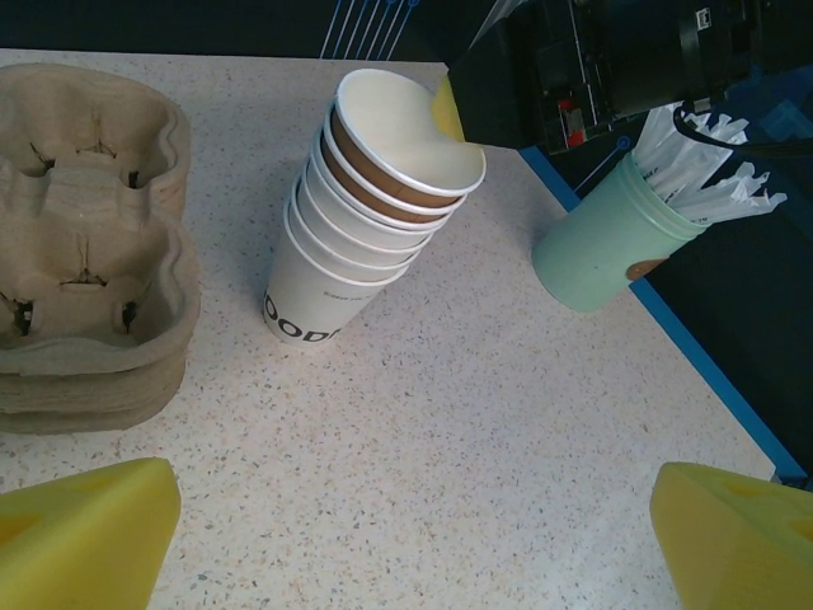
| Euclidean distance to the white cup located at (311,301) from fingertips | 0.239 m. |
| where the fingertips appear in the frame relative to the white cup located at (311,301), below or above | Below. |
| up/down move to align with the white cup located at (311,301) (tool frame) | Down by 0.071 m. |
